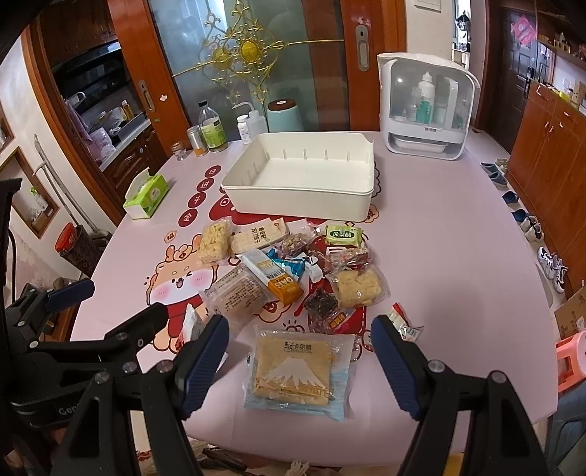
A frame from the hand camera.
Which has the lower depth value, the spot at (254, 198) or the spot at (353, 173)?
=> the spot at (254, 198)
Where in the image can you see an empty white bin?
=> (361, 182)
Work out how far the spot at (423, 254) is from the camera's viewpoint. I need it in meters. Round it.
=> roughly 0.40m
